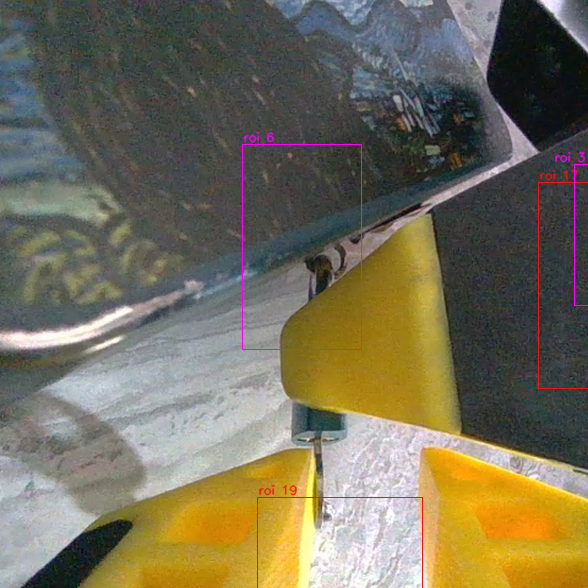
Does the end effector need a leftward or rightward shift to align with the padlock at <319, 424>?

Left

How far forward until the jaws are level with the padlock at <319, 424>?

1.4 cm

